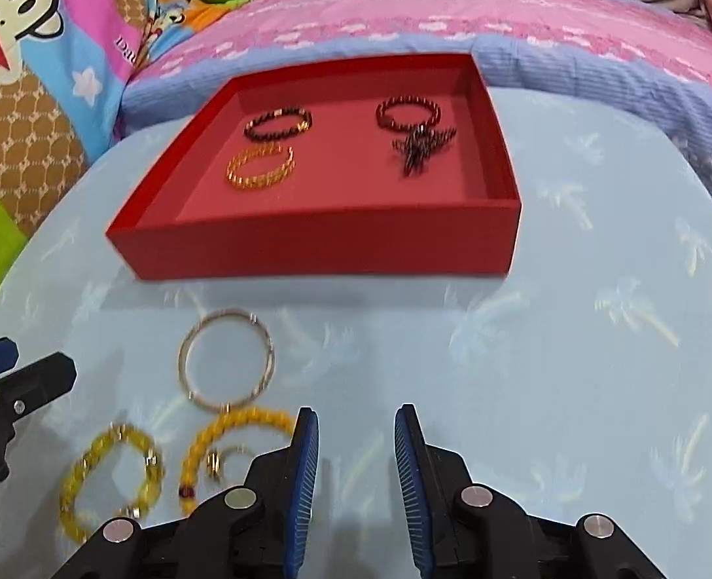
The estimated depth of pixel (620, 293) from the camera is 195 millimeters.
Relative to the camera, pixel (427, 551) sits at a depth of 65 millimeters.
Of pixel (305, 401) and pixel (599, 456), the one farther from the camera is pixel (305, 401).
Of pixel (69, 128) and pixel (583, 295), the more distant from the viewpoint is pixel (69, 128).
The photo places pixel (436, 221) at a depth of 189 millimeters.
